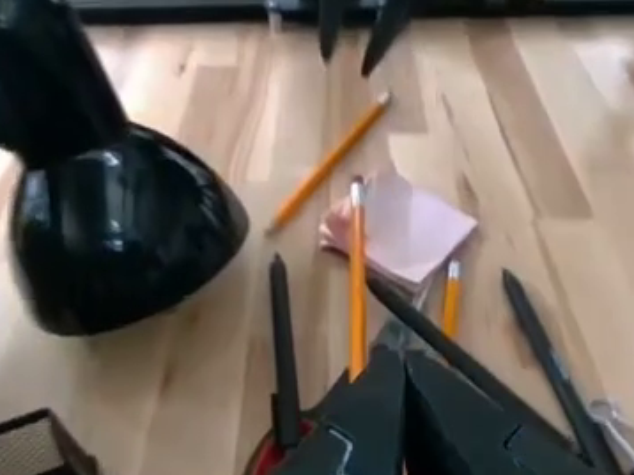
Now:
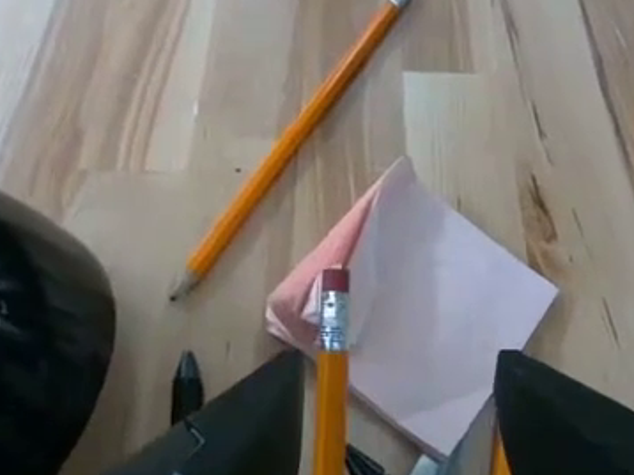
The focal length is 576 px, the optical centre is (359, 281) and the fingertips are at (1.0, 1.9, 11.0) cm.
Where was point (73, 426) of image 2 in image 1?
[219, 265]
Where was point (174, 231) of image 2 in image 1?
[264, 206]
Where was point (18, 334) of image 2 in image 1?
[213, 219]
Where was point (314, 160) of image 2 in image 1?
[340, 174]
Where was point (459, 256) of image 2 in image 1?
[422, 207]
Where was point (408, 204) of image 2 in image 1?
[392, 184]
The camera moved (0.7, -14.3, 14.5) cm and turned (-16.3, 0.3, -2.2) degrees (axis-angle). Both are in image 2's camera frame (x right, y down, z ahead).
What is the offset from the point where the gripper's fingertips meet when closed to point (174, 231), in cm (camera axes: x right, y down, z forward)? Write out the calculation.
Match in image 1: (264, 206)
Lens distortion: small
With the camera's turn undone = (264, 206) rotated by (16.3, -0.3, 2.2) degrees = (259, 24)
Parallax in y = 24 − 231 = -207 px
Pixels from centre = 24 − 281 = -257 px
Depth = (focal length × move down − pixels from centre × move ahead) / parallax = (576 × (-14.3) − (-257) × 14.5) / (-207) = (-8236.8 − (-3726.5)) / (-207) = -4510.3 / (-207) = 21.8 cm
Right of the camera = (x − centre x) × depth / focal length = (174 − 359) × 21.8 / 576 = -7.0 cm
Down from the camera = (y − centre y) × depth / focal length = (231 − 281) × 21.8 / 576 = -1.9 cm
From the fingertips = (right, down, depth) − fingertips = (-7.0, -1.9, 21.8) − (1.0, 1.9, 11.0) = (-8.0, -3.8, 10.8) cm
Between the fingers? no
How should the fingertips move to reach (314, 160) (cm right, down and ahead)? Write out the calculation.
Match in image 1: (340, 174)
Lens distortion: small
With the camera's turn undone = (340, 174) rotated by (16.3, -0.3, 2.2) degrees = (343, -11)
Parallax in y = -11 − 160 = -171 px
Pixels from centre = -11 − 281 = -292 px
Depth = (focal length × move down − pixels from centre × move ahead) / parallax = (576 × (-14.3) − (-292) × 14.5) / (-171) = (-8236.8 − (-4234)) / (-171) = -4002.8 / (-171) = 23.4 cm
Right of the camera = (x − centre x) × depth / focal length = (314 − 359) × 23.4 / 576 = -1.8 cm
Down from the camera = (y − centre y) × depth / focal length = (160 − 281) × 23.4 / 576 = -4.9 cm
From the fingertips = (right, down, depth) − fingertips = (-1.8, -4.9, 23.4) − (1.0, 1.9, 11.0) = (-2.8, -6.8, 12.4) cm
Between the fingers? no
